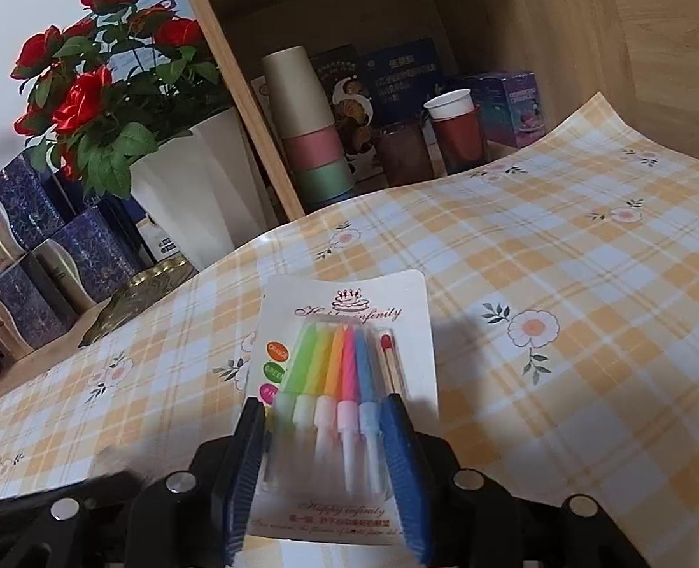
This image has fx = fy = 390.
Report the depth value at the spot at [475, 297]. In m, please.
0.247 m.
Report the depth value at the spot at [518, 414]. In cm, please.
16.5 cm.
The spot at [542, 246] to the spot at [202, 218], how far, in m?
0.354 m.
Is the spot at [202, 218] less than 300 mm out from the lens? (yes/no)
No.
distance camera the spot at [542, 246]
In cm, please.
27.0 cm.
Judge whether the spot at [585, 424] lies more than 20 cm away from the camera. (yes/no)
No.
